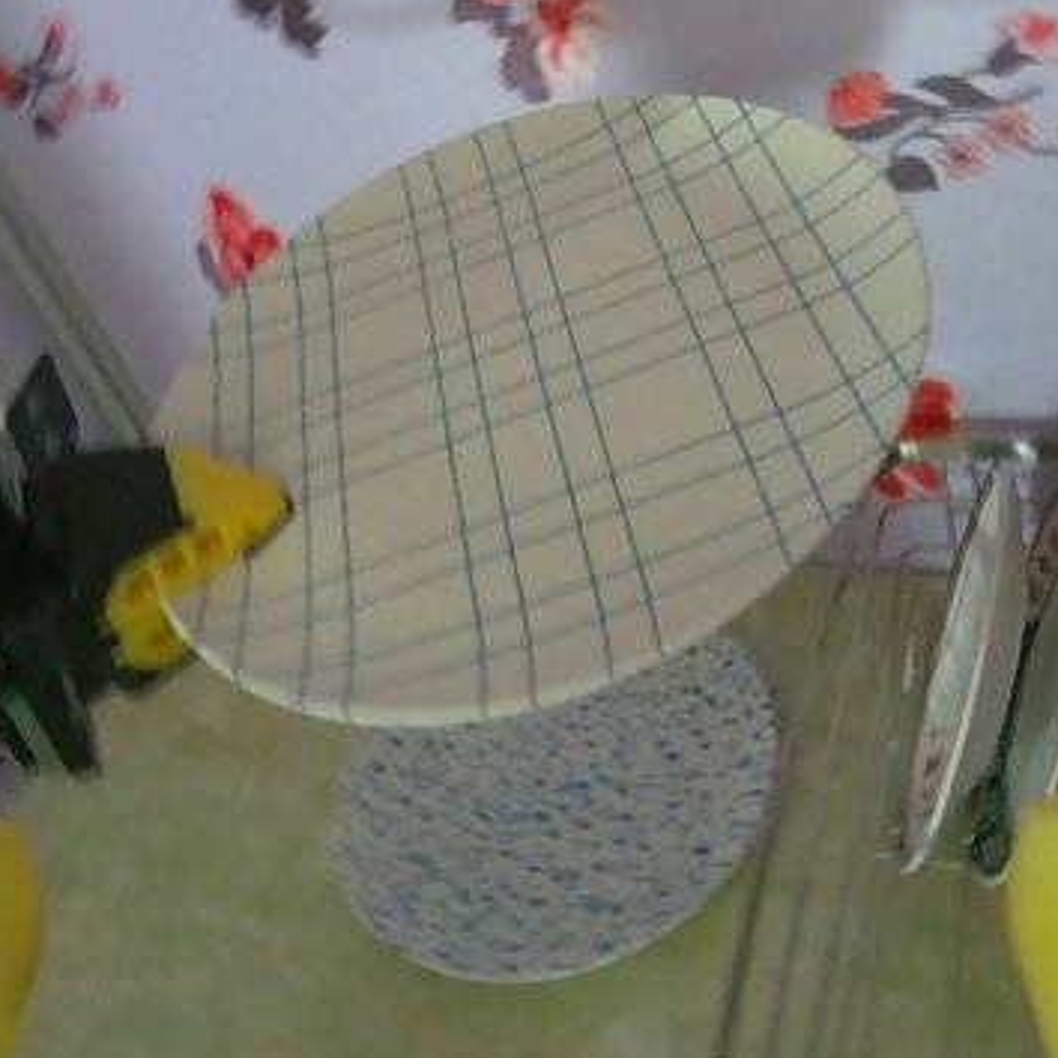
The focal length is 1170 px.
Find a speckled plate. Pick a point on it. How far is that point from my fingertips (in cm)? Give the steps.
Where the fingertips would meet: at (523, 864), depth: about 9.3 cm
Speckled plate: at (569, 808), depth: about 61.2 cm
Forward = object depth - fingertip depth = 61.2 - 9.3 = 51.9 cm
Right of the fingertips: about 3.4 cm
Down from the fingertips: about 17.4 cm
Total distance = sqrt(forward^2 + right^2 + down^2) = sqrt(51.9^2 + 3.4^2 + 17.4^2) = 54.8 cm
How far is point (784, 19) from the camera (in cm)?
52.3
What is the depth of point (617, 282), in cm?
36.9
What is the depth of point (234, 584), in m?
0.339
